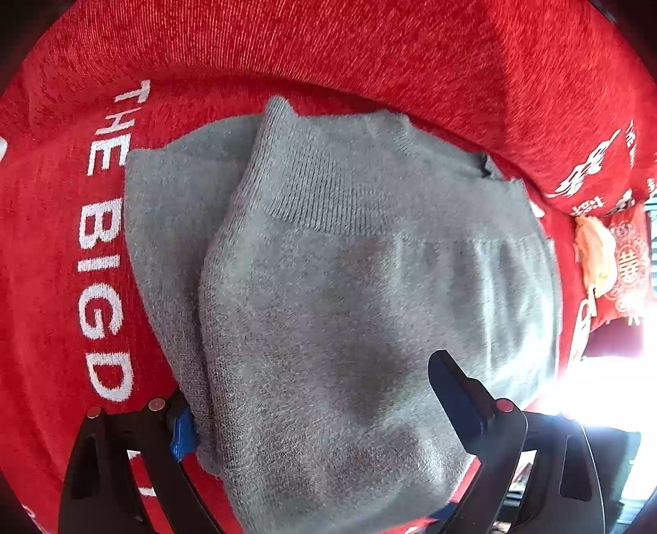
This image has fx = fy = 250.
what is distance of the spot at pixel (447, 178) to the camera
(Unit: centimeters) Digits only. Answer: 18.9
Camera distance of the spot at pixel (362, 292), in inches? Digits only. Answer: 5.3
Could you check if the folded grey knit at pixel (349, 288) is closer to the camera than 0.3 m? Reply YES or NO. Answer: YES
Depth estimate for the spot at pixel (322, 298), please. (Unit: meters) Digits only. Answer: 0.131
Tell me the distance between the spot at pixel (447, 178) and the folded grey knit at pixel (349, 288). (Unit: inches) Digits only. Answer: 5.5
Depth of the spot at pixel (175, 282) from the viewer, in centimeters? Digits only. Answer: 11.1
